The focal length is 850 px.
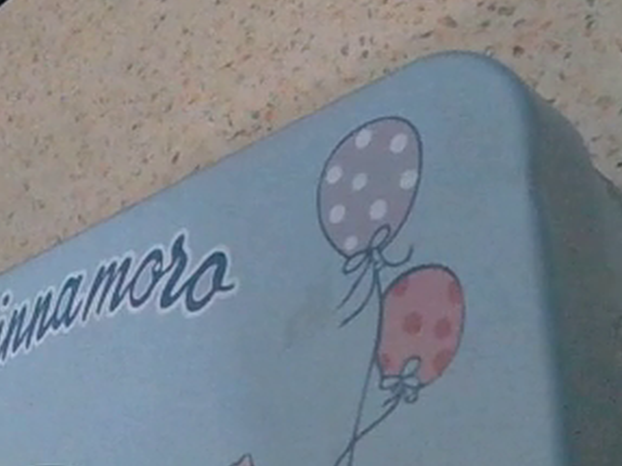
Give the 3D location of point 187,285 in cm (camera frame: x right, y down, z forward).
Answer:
(-1.7, 0.7, 11.4)

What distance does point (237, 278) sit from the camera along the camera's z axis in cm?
10.8

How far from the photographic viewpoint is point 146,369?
11.4 centimetres

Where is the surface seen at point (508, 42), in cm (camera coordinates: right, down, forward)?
(4.2, -4.1, 19.3)

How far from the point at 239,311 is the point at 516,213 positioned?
0.038 m

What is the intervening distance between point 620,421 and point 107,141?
24.5cm

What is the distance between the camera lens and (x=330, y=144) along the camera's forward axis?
10.4 centimetres

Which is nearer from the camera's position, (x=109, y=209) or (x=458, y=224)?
(x=458, y=224)

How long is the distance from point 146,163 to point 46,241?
58 millimetres

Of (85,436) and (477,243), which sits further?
(85,436)

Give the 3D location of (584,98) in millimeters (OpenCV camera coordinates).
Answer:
(54, -26, 175)

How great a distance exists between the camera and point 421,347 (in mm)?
85

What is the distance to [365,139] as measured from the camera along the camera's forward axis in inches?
3.94

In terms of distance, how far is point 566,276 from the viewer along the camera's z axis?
81mm

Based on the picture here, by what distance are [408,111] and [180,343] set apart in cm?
4.2

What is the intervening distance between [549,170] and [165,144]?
203mm

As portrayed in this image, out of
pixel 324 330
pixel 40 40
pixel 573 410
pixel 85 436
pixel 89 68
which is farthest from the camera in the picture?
pixel 40 40

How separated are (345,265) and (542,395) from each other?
2.9cm

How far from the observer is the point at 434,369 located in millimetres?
83

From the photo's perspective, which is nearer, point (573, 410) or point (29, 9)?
point (573, 410)

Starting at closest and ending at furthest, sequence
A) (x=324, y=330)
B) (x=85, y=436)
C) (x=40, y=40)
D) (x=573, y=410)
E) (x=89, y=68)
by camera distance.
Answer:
(x=573, y=410), (x=324, y=330), (x=85, y=436), (x=89, y=68), (x=40, y=40)

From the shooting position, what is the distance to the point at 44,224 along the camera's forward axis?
0.313 metres

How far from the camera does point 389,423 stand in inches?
3.33
